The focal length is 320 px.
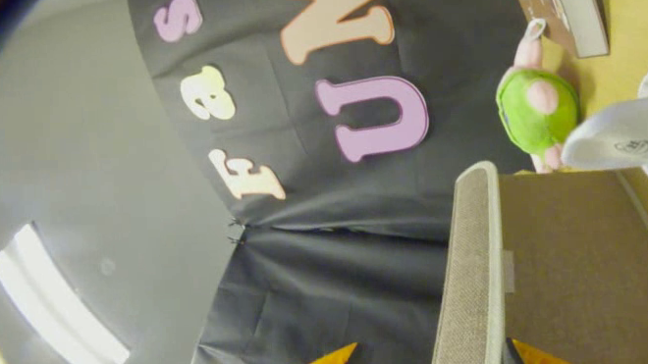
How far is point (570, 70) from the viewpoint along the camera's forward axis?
13.72 inches

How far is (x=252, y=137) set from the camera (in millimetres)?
1228

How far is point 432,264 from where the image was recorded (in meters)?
1.026

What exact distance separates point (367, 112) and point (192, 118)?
0.767 m

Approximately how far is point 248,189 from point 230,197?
180 millimetres

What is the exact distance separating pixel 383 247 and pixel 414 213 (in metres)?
0.195

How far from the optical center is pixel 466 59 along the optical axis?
0.726m

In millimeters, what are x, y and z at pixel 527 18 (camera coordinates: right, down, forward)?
(322, -361, 426)

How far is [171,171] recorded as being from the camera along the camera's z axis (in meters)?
1.571

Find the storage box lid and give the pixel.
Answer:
[468,297]

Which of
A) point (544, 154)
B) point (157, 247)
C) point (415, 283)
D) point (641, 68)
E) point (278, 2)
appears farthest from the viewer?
point (157, 247)

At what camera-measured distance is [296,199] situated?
1.409m

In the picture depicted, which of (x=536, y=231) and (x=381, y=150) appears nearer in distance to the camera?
(x=536, y=231)

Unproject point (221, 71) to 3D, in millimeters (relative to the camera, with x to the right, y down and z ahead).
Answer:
(-391, -443, 1044)

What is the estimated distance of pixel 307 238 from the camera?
1.450 metres

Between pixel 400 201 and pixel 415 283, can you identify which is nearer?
pixel 415 283

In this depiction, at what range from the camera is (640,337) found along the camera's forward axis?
3.75 inches

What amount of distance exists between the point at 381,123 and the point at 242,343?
107.8 cm
